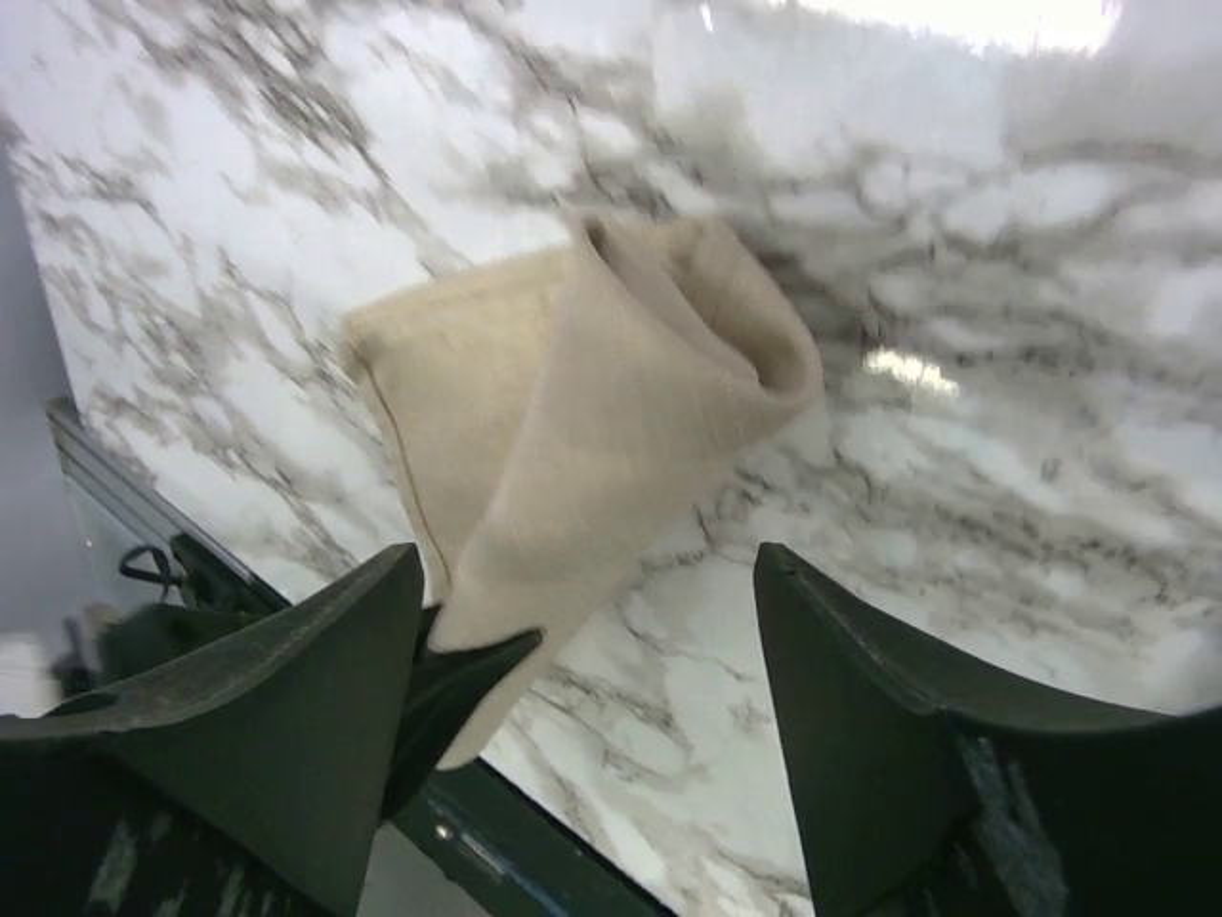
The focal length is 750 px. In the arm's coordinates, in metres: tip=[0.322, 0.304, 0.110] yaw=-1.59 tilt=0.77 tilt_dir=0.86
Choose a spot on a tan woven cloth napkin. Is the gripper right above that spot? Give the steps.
Tan woven cloth napkin: at (562, 396)
Spot straight below the gripper: (701, 483)
Gap right in the image ≈ -0.031 m
Gap up in the image ≈ 0.020 m
Image right, in the arm's axes = (cos(yaw), sin(yaw)) = (cos(-1.59), sin(-1.59)) = (-0.019, -1.000)
Image up, in the arm's axes = (-sin(yaw), cos(yaw)) = (1.000, -0.019)
Move = gap right * image right + gap up * image up = -0.031 * (-0.019, -1.000) + 0.020 * (1.000, -0.019) = (0.021, 0.031) m
New position = tip + move = (0.322, 0.304) + (0.021, 0.031) = (0.343, 0.335) m
Distance to move = sqrt(0.021^2 + 0.031^2) = 0.037 m
Lined up (within 0.02 m)? 0.037 >= 0.02, so no
